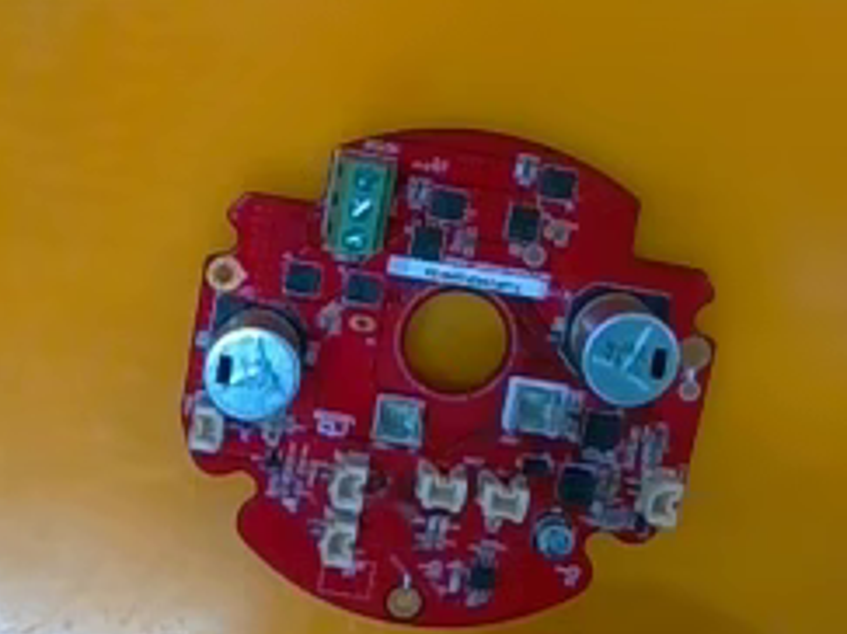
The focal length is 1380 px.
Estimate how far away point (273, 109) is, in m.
0.238
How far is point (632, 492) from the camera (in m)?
0.248
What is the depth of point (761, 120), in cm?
23.6
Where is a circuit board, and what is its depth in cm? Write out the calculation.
Position in the image: (301, 357)
Edge pixels: (192, 335), (698, 419)
Size in the image = sqrt((698 - 192)^2 + (419 - 335)^2) = 513 px
Actual size ≈ 9.2 cm
Depth = focal length * actual size / size in the image = 1380 * 9.2 / 513 = 24.7 cm
